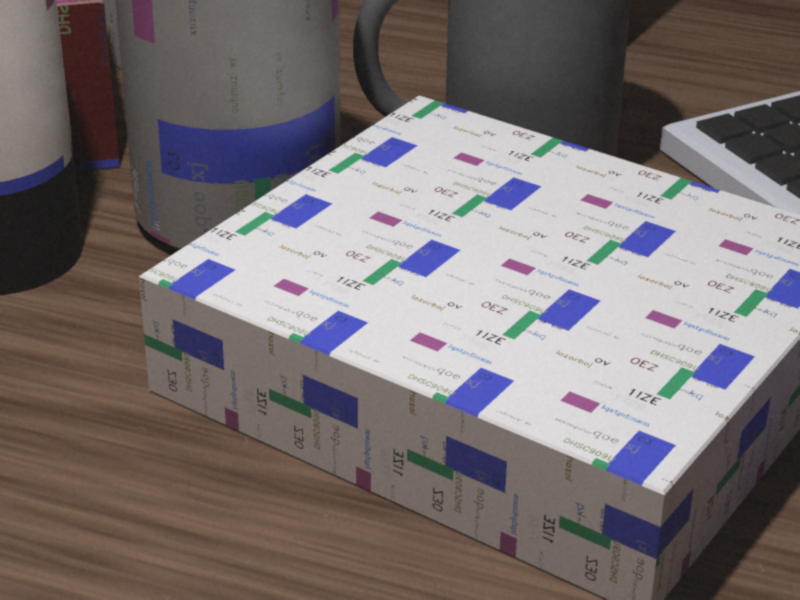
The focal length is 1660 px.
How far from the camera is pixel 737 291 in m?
0.512

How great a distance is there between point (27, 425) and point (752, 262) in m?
0.236

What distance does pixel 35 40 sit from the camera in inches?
21.63

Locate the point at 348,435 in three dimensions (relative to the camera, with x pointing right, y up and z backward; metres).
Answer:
(-0.015, -0.040, -0.493)

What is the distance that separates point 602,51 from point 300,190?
134 millimetres

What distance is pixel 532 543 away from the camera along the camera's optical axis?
1.536 feet

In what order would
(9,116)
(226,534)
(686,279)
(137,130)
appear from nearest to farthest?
1. (226,534)
2. (686,279)
3. (9,116)
4. (137,130)

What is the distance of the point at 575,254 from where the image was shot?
20.82 inches

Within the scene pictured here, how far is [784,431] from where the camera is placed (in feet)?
1.679

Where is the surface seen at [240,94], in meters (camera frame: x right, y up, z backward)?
(-0.055, 0.070, -0.567)

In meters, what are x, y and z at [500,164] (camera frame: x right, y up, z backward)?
(0.035, 0.047, -0.578)

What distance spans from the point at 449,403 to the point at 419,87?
296 millimetres

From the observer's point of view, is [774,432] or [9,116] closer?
[774,432]

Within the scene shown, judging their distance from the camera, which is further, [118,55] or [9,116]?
[118,55]

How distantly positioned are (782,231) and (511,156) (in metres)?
0.099

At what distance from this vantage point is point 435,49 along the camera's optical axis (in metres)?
0.765

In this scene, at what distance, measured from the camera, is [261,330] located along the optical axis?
494 mm

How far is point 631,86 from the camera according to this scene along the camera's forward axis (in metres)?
0.735

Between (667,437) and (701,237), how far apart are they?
10.9 cm

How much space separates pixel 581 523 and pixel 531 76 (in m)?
0.215

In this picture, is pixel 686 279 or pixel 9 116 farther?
pixel 9 116

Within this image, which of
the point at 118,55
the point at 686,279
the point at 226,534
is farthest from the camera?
the point at 118,55

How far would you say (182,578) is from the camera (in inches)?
18.40
